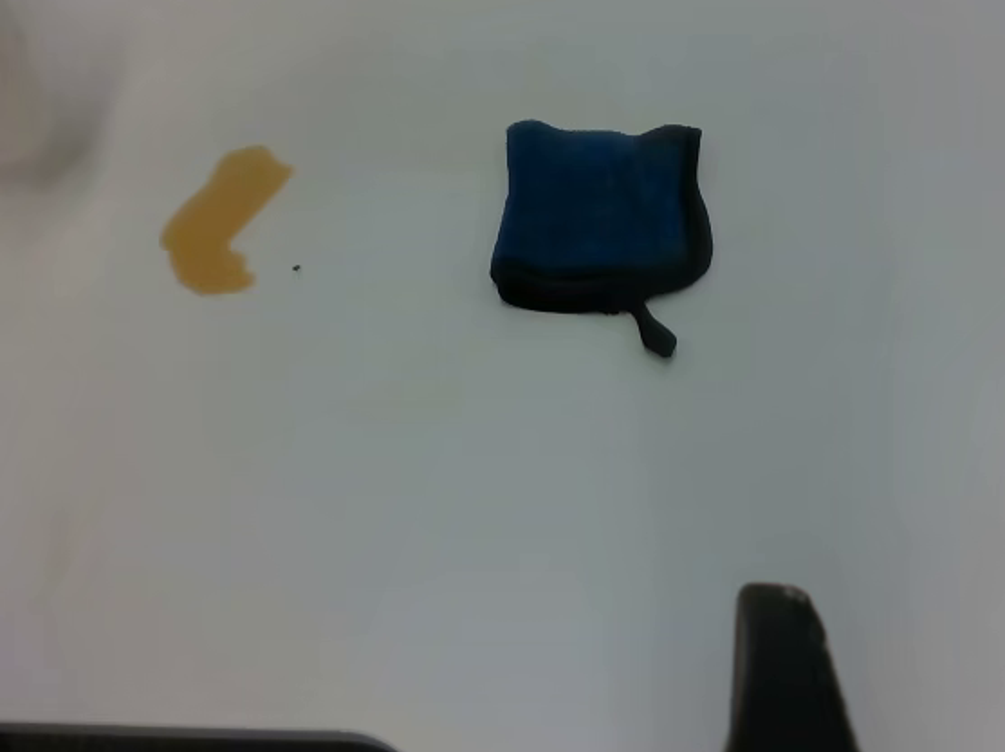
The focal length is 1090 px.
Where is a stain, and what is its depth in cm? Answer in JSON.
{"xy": [226, 219], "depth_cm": 61.6}
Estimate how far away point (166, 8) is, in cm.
71.8
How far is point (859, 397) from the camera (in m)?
0.54
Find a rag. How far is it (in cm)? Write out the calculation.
Location: (599, 217)
Edge pixels: (501, 220), (711, 246)
Span in the image = sqrt((711 - 501)^2 + (246 - 220)^2) = 212 px
Actual span ≈ 11.3 cm
Depth = focal length * actual span / span in the image = 1090 * 11.3 / 212 = 58.1 cm
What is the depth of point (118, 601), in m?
0.49
